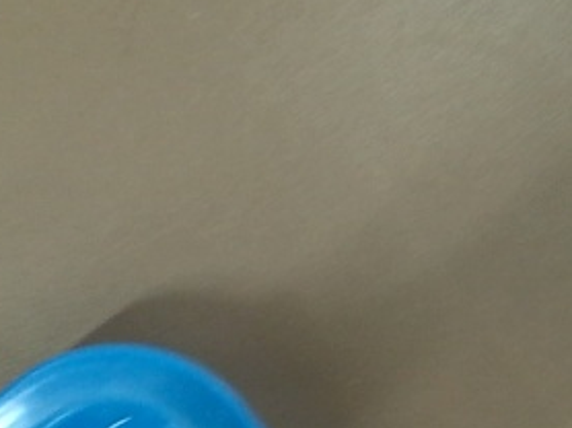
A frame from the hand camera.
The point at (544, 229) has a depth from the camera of 8.4 inches.
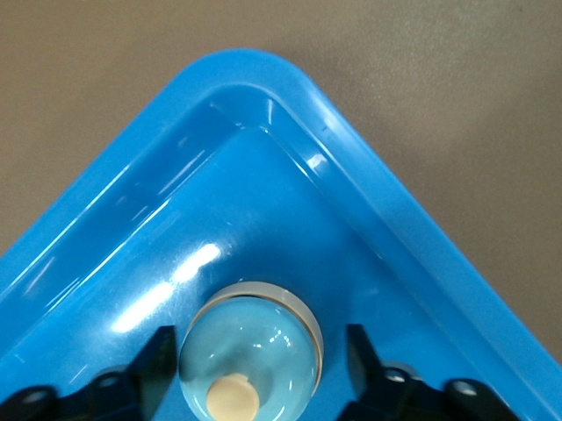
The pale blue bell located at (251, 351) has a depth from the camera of 5.4 inches.
